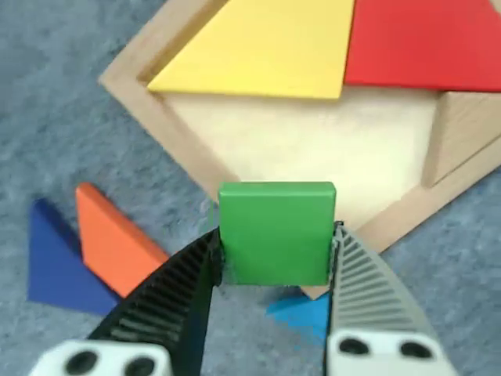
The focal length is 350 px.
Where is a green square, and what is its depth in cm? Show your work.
Pixel: (275, 225)
Edge pixels: (220, 233), (332, 233)
Span in pixels = 332 - 220 = 112 px
True span: about 3.6 cm
Distance from the camera = focal length * true span / span in pixels = 350 * 3.6 / 112 = 11.2 cm
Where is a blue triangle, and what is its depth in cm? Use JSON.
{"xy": [61, 282], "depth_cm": 15.0}
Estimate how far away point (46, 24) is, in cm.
12.8
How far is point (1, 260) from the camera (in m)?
0.158
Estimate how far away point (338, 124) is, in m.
0.128
